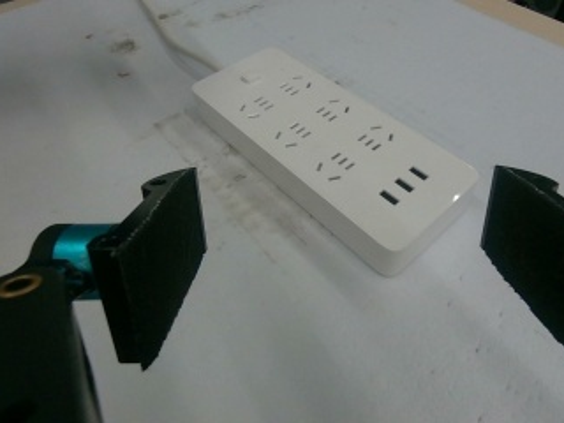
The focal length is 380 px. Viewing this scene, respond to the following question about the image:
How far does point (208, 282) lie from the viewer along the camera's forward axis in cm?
23.5

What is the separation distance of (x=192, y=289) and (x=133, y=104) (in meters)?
0.201

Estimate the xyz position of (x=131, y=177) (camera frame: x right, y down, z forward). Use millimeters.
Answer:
(-112, -26, 296)

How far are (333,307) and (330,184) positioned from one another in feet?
0.242

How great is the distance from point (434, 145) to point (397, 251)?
0.286ft

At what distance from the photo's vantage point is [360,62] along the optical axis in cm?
36.4

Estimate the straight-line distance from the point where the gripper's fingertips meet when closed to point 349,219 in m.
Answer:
0.109

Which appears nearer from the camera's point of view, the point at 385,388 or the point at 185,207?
the point at 185,207

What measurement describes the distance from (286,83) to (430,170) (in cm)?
13.5

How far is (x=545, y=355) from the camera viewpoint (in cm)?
18.8

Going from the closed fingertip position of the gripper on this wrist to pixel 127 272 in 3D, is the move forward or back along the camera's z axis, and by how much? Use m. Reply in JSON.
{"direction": "back", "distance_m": 0.035}

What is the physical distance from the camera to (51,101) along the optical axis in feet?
1.201

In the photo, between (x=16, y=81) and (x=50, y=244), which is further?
(x=16, y=81)

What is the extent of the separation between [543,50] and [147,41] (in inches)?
15.95

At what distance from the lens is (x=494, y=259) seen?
0.106 meters

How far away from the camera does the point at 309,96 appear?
0.290m

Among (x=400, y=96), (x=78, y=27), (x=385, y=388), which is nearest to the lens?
(x=385, y=388)

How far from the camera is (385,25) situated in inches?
15.90

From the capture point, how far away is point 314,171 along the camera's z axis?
9.56 inches

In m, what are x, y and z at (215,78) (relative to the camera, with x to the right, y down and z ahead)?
(-0.053, -0.108, 0.315)

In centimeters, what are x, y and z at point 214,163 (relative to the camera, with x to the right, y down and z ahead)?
(-5.1, -3.7, 29.7)

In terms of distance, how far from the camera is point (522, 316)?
7.92 inches

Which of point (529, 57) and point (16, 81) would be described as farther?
point (16, 81)

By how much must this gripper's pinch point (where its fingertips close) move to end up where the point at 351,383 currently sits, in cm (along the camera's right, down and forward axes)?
(1.7, 8.1, 8.0)

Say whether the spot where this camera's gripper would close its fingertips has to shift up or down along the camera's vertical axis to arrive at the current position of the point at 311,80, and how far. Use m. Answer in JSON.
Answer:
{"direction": "up", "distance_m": 0.110}

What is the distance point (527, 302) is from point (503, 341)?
0.128 metres

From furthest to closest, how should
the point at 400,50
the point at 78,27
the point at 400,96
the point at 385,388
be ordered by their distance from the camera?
1. the point at 78,27
2. the point at 400,50
3. the point at 400,96
4. the point at 385,388
